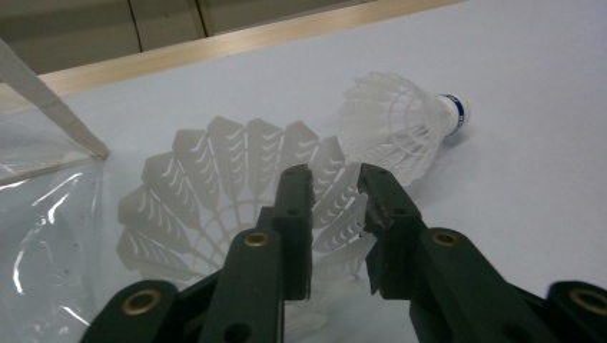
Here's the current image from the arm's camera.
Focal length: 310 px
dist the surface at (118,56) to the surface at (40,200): 125.6 cm
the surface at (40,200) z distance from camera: 18.2 cm
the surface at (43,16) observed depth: 102.8 cm
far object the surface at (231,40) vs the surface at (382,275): the surface at (231,40)
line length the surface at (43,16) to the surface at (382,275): 140.9 cm
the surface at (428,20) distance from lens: 32.0 cm
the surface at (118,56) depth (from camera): 120.0 cm
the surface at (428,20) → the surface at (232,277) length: 34.6 cm
